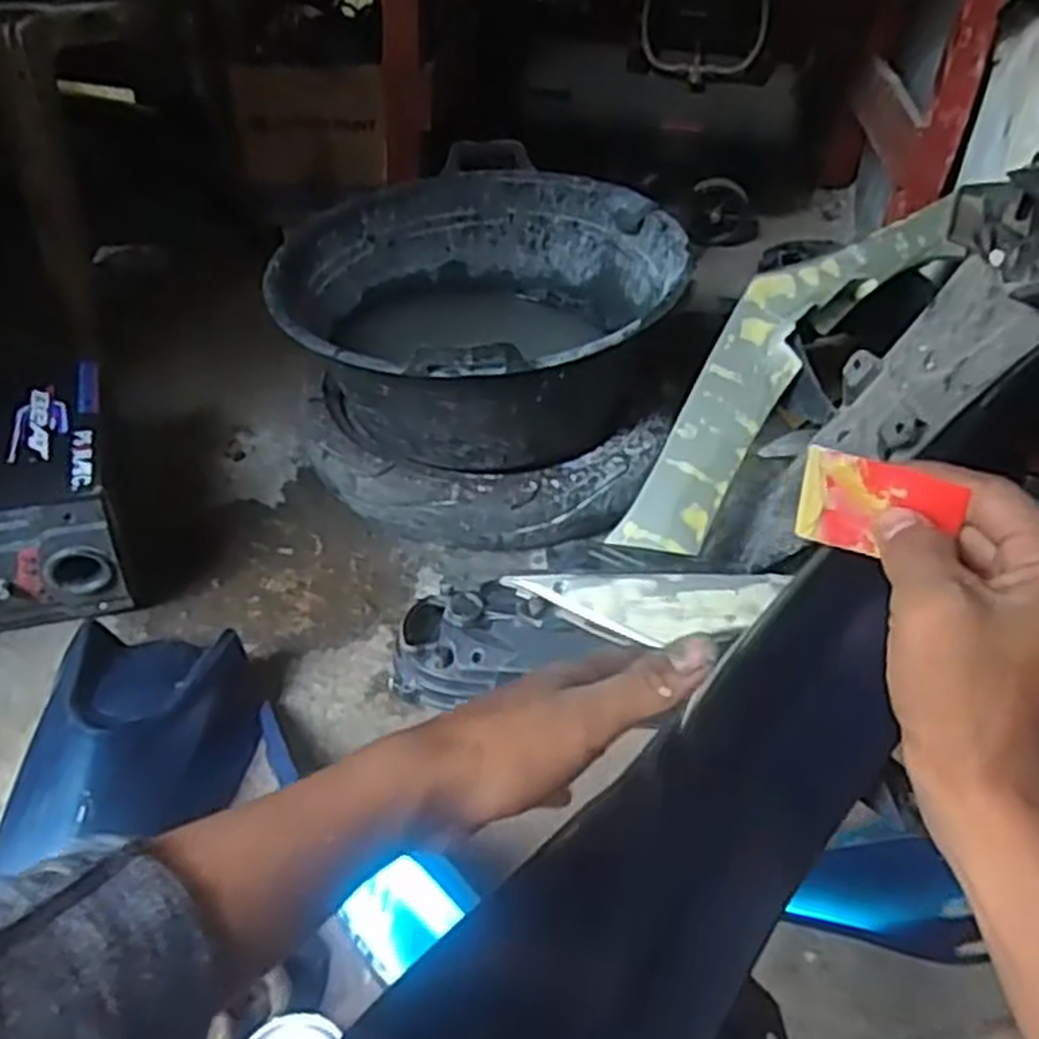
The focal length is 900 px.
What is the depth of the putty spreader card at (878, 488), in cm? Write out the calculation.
Opposite edges: (800, 490), (962, 527)
Actual size: about 6.4 cm
Size in pixels = sqrt((962 - 800)^2 + (527 - 490)^2) = 166 px
Distance = focal length * actual size / size in pixels = 900 * 6.4 / 166 = 34.7 cm
